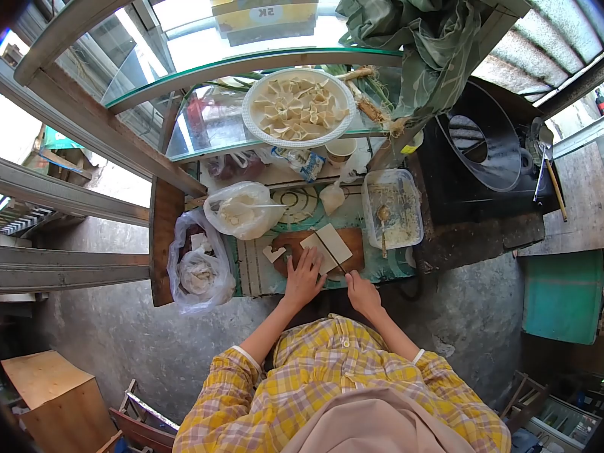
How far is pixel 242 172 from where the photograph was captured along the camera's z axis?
1.812ft

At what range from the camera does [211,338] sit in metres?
1.286

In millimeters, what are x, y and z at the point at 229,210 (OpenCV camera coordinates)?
(-162, -35, 501)

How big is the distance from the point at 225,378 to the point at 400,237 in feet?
1.782

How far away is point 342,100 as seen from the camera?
1.319ft

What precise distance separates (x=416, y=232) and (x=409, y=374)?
395mm

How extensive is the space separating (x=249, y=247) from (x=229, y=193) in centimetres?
18.6

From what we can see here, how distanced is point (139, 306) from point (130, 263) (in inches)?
49.97

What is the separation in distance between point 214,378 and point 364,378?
22.3 centimetres

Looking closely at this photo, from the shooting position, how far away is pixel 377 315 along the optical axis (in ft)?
1.481

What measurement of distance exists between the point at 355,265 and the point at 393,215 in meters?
0.183

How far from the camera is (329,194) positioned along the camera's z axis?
1.950 ft

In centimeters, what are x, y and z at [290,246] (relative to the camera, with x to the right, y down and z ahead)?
(-2.8, 5.1, 58.5)

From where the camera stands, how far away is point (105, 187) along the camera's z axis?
4.447 ft

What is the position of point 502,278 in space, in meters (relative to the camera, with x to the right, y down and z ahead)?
(1.737, 0.470, 1.422)

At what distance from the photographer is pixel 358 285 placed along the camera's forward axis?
1.680ft

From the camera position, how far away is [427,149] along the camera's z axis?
23.06 inches

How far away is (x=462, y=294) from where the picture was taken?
1.383 meters

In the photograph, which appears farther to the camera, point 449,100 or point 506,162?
point 506,162
